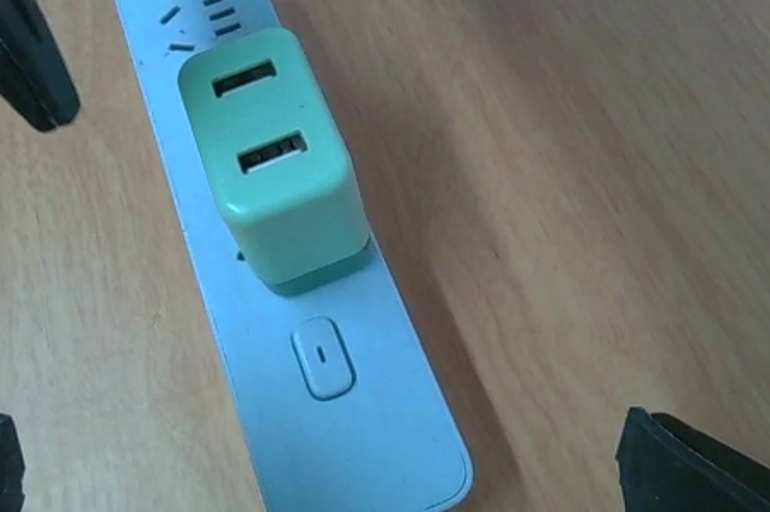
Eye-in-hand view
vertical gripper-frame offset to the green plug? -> Up 2.8 centimetres
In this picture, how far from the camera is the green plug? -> 12.4 centimetres
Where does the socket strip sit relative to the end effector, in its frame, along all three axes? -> Right 0.9 centimetres, down 3.6 centimetres and forward 3.2 centimetres
